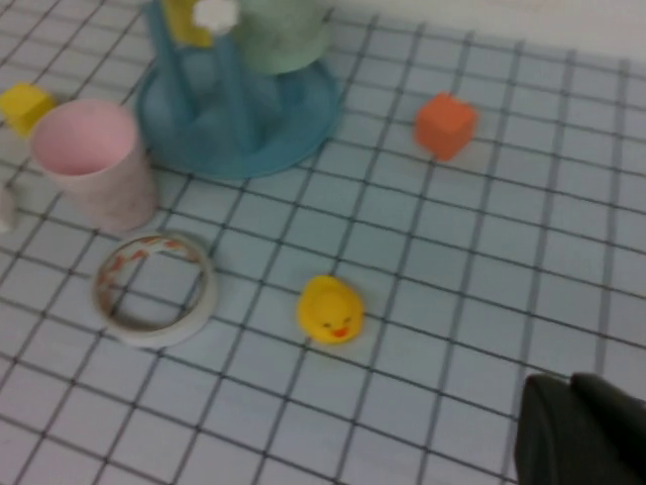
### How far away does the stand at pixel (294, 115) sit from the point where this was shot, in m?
Its depth is about 0.562 m.

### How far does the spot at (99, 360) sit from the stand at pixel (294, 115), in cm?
Around 27.2 cm.

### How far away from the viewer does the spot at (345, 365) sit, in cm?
About 43.5 cm from the camera.

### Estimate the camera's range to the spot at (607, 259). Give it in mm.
The depth is 474 mm.

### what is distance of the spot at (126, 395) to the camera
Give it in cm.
Depth: 43.1 cm.

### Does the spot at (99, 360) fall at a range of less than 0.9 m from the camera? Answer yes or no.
Yes

